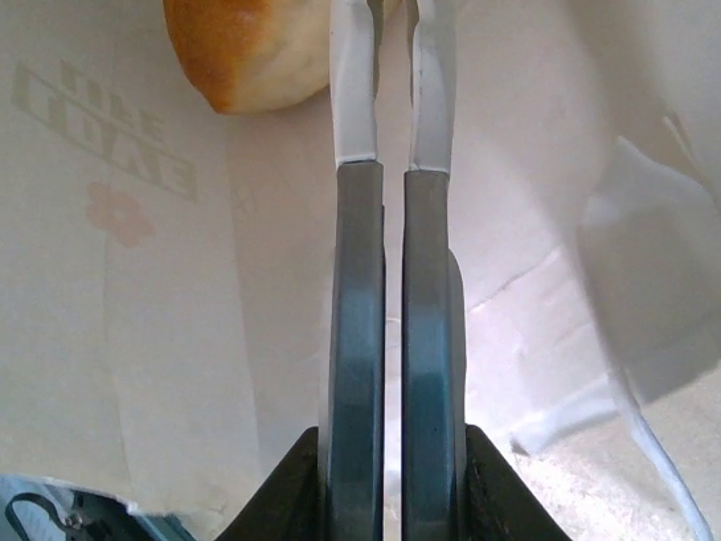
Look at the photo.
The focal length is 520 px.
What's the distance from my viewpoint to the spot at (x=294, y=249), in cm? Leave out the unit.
26.5

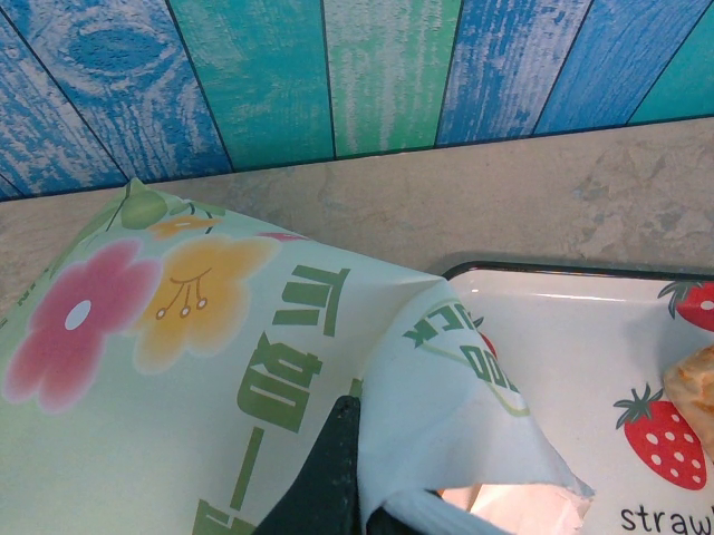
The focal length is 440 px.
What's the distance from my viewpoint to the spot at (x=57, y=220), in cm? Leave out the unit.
36.0

